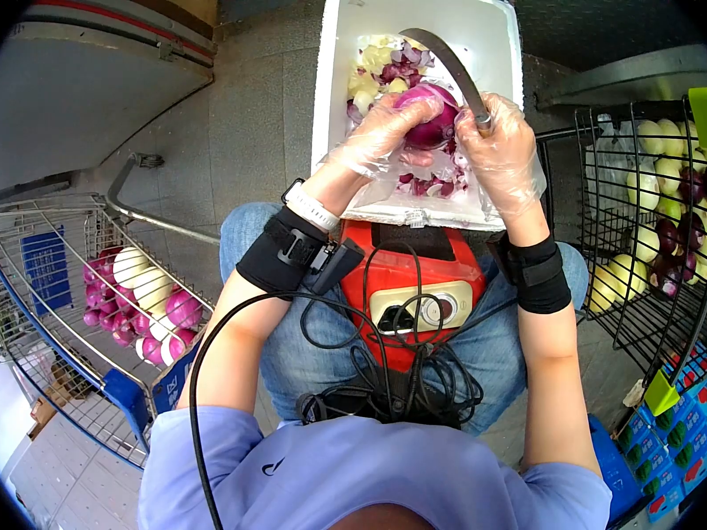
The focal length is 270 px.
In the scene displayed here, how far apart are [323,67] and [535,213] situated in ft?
1.618

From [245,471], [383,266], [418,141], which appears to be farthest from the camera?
[383,266]

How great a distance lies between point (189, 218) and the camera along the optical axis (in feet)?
3.110

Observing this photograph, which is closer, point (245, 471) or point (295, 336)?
point (245, 471)

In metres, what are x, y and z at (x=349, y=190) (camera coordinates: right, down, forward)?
(-0.004, -0.075, 0.268)

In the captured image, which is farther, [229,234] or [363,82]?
[363,82]

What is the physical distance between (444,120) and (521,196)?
0.108 m

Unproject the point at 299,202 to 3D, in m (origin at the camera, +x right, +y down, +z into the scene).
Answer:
(-0.053, -0.061, 0.257)

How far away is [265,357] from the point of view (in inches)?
14.41

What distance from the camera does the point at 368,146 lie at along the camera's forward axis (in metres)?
0.235

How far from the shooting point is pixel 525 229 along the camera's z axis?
0.233 metres

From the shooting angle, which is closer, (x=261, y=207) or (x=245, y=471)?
(x=245, y=471)

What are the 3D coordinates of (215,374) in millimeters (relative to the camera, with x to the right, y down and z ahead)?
(-133, 106, 221)

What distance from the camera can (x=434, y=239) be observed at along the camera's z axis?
3.028 feet

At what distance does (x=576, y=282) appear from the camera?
28.2 cm

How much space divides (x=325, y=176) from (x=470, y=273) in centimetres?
32.1

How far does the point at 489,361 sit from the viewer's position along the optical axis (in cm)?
34.6

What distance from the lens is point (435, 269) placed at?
0.455 m

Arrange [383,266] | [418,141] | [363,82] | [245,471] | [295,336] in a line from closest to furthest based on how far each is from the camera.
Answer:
[245,471]
[418,141]
[295,336]
[383,266]
[363,82]

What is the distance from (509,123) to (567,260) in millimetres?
227

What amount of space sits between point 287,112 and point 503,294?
0.823 metres

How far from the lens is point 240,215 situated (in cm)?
32.7

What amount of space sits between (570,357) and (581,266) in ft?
0.456
